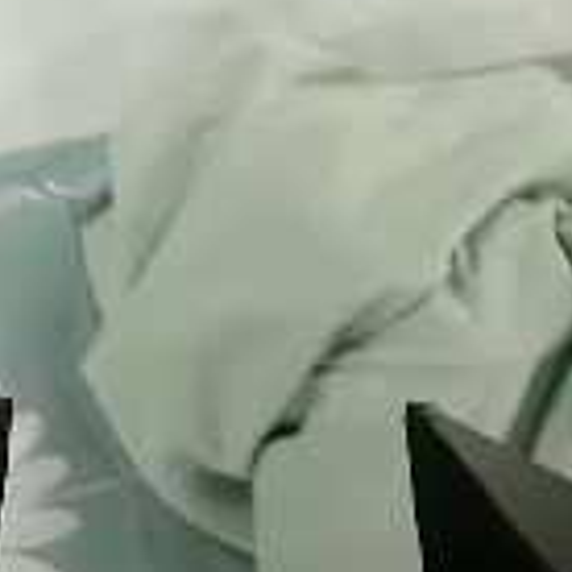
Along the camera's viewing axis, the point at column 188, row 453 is 37.2 centimeters out.
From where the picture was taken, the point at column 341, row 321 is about 39.4 centimeters away.
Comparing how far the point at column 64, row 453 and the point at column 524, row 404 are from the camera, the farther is the point at column 524, row 404.
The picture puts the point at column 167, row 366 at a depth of 37.4 centimeters.
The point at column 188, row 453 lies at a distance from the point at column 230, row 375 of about 3.4 centimeters.
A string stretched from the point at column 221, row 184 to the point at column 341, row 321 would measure 7.2 centimeters.
